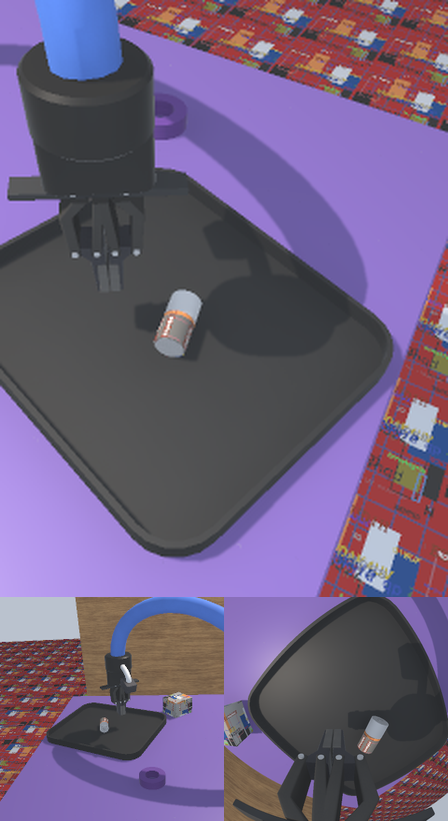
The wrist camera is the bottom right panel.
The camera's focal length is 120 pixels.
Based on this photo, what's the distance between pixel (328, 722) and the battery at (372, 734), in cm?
6.4 cm.
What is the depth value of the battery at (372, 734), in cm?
14.8 cm.
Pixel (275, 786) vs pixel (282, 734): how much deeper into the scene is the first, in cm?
23.3 cm.
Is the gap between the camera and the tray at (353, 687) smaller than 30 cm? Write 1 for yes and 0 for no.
1
